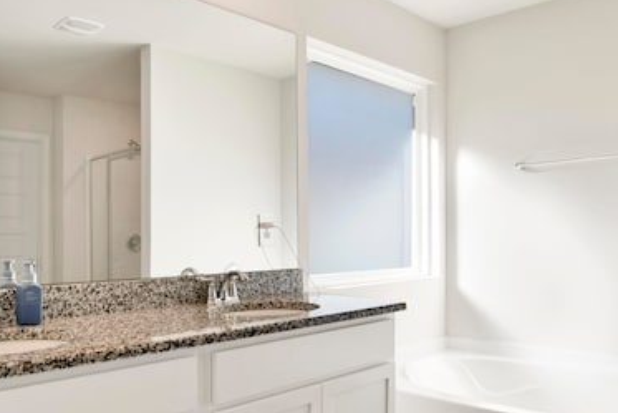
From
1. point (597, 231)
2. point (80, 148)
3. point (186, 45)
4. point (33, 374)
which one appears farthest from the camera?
point (597, 231)

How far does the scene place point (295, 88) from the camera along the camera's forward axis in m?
2.67

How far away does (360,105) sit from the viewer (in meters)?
3.36

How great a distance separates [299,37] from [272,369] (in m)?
1.57

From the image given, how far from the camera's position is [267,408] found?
170cm

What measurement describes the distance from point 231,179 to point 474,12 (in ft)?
6.24

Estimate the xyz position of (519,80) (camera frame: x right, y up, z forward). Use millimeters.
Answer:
(1171, 701, 3443)

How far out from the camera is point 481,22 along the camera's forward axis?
142 inches

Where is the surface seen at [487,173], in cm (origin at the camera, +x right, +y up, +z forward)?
(105, 19, 357)

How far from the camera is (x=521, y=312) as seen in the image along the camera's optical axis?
3412mm

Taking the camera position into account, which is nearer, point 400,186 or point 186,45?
point 186,45

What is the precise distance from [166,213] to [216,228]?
254 mm

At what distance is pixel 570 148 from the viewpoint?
10.7 feet

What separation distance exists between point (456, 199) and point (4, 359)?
118 inches

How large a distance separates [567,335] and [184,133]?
7.63 feet

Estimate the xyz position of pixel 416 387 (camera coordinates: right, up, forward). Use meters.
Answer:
(0.50, -0.84, 2.73)

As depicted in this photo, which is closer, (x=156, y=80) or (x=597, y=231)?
(x=156, y=80)

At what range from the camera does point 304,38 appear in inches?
107

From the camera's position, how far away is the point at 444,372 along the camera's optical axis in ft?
11.0

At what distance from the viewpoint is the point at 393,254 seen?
11.7 feet

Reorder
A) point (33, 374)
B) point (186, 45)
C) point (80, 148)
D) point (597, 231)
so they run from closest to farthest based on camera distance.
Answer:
point (33, 374) < point (80, 148) < point (186, 45) < point (597, 231)

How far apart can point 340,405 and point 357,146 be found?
1.72 m

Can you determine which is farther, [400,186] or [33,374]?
[400,186]
